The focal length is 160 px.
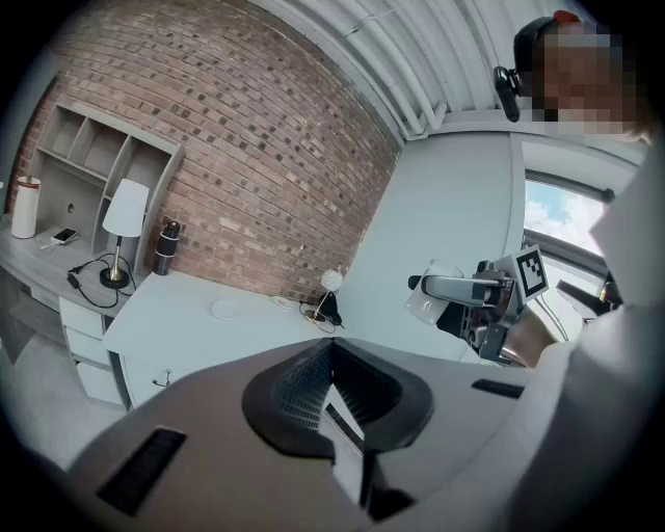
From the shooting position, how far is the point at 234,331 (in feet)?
1.737

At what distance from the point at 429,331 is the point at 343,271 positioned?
2.715 ft

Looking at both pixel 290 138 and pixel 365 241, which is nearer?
pixel 290 138

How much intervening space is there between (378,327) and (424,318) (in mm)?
1007

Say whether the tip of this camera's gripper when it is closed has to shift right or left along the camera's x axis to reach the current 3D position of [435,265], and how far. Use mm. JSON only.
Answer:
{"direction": "right", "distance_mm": 140}

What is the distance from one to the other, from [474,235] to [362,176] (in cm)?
96.0

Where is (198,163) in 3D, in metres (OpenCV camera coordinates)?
(-0.651, -0.494, 0.561)

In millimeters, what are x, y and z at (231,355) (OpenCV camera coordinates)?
(-322, 301, 416)

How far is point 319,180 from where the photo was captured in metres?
0.990

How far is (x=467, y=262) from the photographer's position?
843 millimetres

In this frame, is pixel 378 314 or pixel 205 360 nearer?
pixel 205 360

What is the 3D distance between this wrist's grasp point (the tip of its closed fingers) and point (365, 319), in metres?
1.163

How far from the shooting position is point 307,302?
4.082 feet

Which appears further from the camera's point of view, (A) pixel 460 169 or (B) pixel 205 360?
(A) pixel 460 169

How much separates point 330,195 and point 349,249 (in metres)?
0.488

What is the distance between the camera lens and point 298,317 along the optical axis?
37.49 inches

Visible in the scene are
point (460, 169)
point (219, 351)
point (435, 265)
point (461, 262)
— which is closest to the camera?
point (435, 265)

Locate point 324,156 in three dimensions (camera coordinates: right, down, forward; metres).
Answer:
(-0.040, -0.730, 0.951)

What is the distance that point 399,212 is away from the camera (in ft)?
4.140

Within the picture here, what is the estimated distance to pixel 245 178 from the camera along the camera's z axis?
72.8cm

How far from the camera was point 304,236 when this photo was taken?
3.472ft

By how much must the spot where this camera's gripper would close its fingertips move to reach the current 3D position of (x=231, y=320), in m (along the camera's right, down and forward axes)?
(-0.430, 0.191, 0.472)

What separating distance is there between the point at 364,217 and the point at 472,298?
1.284 metres

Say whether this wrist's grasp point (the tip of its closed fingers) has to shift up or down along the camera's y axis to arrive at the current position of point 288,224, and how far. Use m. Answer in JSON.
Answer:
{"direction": "up", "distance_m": 0.297}

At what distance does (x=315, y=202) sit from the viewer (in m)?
1.025

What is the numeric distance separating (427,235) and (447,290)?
111.1 centimetres

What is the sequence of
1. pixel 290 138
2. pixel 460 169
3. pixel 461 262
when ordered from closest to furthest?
pixel 290 138 → pixel 461 262 → pixel 460 169
